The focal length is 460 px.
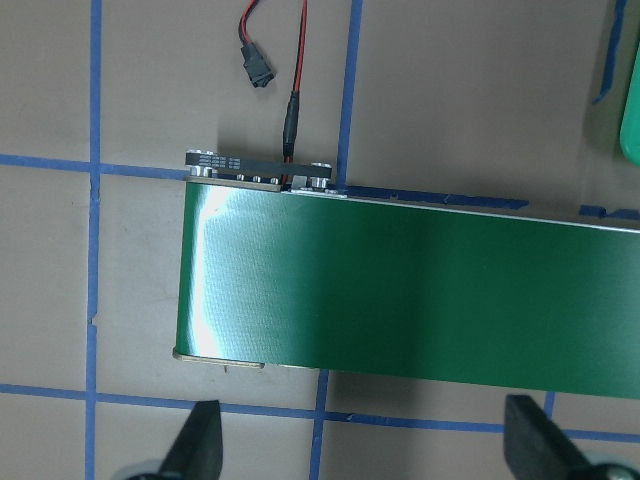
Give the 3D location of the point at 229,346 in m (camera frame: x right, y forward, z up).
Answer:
(-0.080, 0.399, -0.090)

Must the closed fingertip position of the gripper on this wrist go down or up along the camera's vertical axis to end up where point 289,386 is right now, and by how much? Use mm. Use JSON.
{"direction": "down", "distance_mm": 94}

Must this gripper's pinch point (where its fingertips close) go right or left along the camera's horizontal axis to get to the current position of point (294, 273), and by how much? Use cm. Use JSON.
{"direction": "left", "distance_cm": 3.6}

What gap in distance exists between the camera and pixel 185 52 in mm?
432

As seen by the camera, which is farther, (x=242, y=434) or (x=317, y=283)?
(x=242, y=434)

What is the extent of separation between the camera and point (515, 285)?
0.394 meters

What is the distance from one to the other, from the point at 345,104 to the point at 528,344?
0.892ft

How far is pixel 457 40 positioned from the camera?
431mm

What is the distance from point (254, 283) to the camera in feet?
1.287

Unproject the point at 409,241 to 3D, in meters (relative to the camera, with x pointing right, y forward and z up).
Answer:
(0.072, 0.387, 0.000)

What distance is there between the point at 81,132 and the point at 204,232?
175mm

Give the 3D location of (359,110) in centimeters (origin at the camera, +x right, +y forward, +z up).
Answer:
(3.5, 44.1, 12.5)

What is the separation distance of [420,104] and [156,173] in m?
0.262

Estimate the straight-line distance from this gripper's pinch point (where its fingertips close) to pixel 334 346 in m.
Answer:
0.241

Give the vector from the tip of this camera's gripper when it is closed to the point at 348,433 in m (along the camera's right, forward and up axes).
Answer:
(0.015, 0.332, -0.146)

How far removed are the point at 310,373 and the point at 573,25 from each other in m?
0.421

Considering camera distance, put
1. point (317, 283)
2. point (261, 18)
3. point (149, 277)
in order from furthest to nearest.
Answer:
point (149, 277)
point (261, 18)
point (317, 283)

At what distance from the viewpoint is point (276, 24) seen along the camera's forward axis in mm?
429

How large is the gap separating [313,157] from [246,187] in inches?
3.63

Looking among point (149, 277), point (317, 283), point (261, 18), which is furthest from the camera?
point (149, 277)

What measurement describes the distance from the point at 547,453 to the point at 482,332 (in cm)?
29.7

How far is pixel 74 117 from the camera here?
44.2 centimetres

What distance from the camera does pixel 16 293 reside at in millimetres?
469

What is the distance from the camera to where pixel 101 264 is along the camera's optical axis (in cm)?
46.4

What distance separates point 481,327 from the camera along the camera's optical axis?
399 mm

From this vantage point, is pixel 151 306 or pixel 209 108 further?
pixel 151 306
